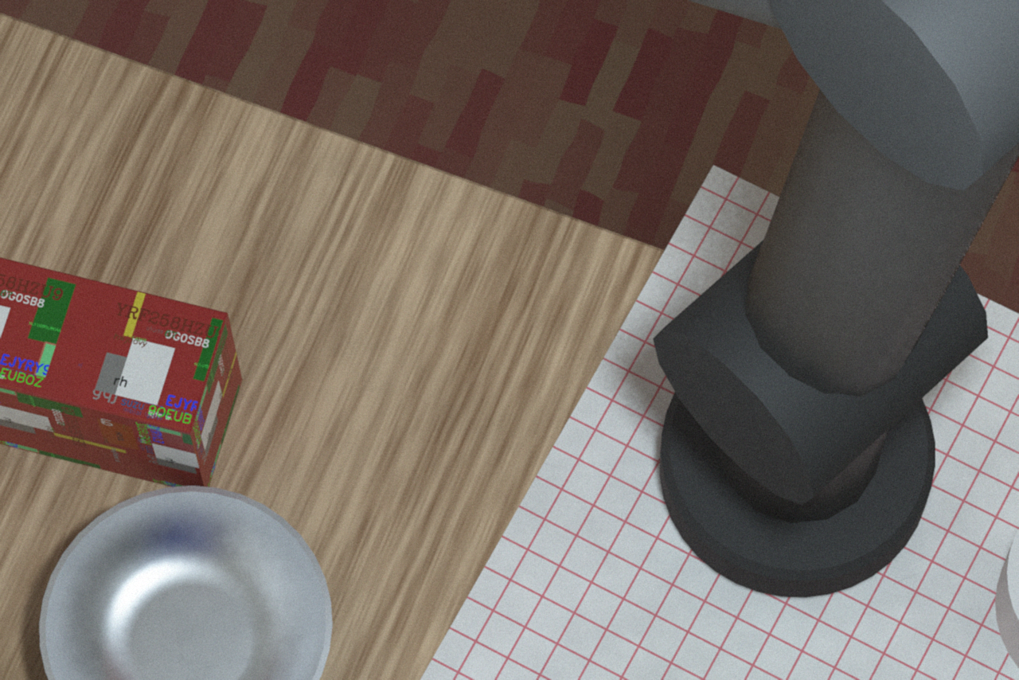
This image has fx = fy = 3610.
Query: farther from camera: the surface at 858,186 or the surface at 786,150?
Result: surface at 786,150
Query: Work out whether the surface at 875,191 or the surface at 176,491 is the more distant one.
Result: surface at 176,491
Query: Depth estimate for the surface at 437,540, please. (in feet) Number only.
Result: 5.8
Query: Estimate, in the real 3D scene, the distance from the surface at 288,642 to the surface at 858,186. (in feet) Number only.
Result: 1.7
Query: So how far away from us is the surface at 288,642 in this picture (feet)? Number only.
Result: 5.7
Query: depth of the surface at 724,482
(in feet) Number only.
Result: 5.7
